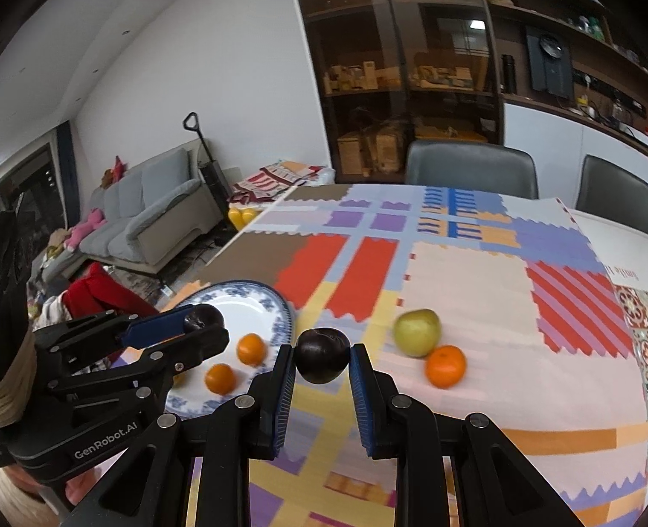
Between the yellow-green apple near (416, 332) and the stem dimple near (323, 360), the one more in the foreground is the stem dimple.
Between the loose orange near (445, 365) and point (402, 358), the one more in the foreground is the loose orange near (445, 365).
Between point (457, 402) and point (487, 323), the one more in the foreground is point (457, 402).
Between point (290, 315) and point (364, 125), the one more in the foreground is point (290, 315).
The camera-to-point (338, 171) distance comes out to 136.6 cm.
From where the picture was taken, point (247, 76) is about 141.5 cm away.
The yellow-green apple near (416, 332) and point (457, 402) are 8.2 cm apart.
